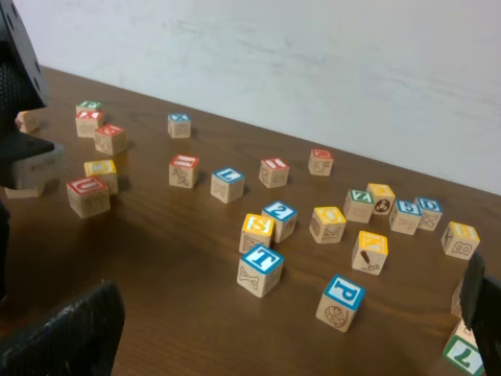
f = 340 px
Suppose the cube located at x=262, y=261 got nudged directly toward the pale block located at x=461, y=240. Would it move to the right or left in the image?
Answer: Right
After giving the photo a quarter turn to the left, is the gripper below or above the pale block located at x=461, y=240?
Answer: Below
